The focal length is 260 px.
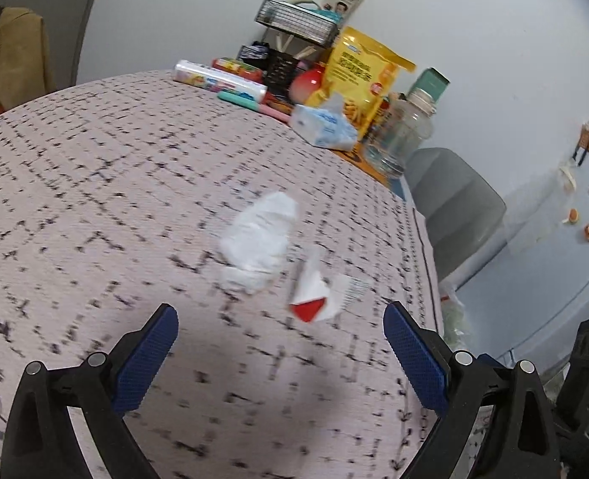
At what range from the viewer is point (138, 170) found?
0.220 metres

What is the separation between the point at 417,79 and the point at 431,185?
0.384 m

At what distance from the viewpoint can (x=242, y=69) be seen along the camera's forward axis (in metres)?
0.480

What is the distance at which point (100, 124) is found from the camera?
0.780 feet

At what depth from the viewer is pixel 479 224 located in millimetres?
626

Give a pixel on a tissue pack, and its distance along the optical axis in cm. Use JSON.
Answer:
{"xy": [321, 124], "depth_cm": 45.0}

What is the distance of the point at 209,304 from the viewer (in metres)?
0.171

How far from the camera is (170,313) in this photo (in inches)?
3.87

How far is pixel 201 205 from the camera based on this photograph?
0.233 m

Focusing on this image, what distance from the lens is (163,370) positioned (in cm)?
12.5

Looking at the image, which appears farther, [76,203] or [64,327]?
[76,203]

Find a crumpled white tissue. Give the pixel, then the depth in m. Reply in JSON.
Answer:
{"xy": [258, 240], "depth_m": 0.183}

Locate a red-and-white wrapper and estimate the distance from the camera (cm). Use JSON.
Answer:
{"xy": [316, 300], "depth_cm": 20.1}

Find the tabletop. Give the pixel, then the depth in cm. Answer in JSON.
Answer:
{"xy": [67, 198], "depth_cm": 15.7}

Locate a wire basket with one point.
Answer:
(296,20)

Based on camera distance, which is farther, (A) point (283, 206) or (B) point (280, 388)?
(A) point (283, 206)

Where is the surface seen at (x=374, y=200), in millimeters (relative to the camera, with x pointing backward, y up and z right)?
(-443, 68, 143)

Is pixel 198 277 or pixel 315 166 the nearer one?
pixel 198 277

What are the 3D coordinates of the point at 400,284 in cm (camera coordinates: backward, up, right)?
(-30.1, -5.6, 13.1)

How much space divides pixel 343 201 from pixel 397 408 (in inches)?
11.23

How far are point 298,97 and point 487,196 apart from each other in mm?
664

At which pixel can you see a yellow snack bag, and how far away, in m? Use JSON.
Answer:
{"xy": [359, 75], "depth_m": 0.559}

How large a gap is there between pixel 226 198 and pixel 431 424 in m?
0.310
